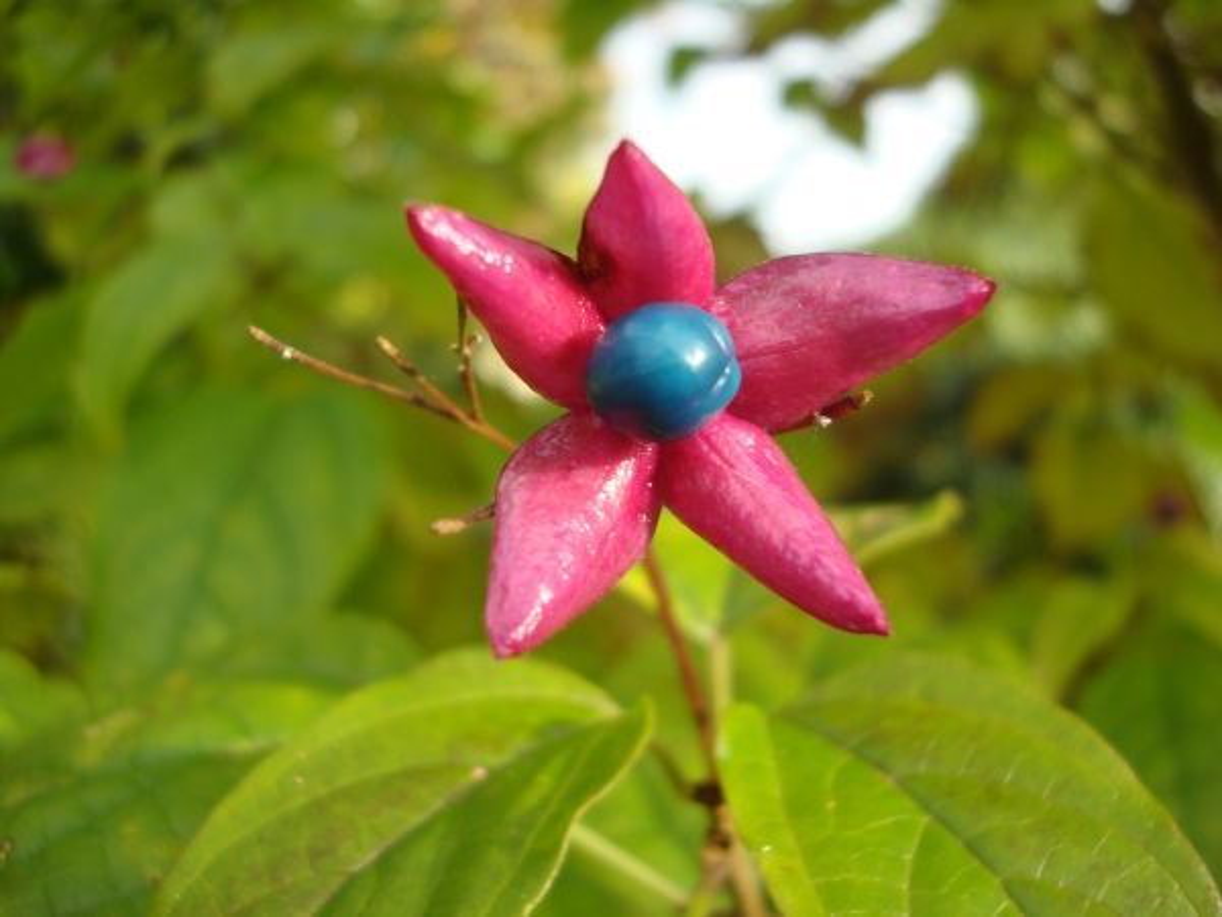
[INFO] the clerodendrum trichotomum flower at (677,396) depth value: 6.5 cm
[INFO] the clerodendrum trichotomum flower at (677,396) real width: 2.4 cm
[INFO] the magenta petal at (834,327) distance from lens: 6.9 cm
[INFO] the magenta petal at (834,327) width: 0.7 cm
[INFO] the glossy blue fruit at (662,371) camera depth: 6.4 cm
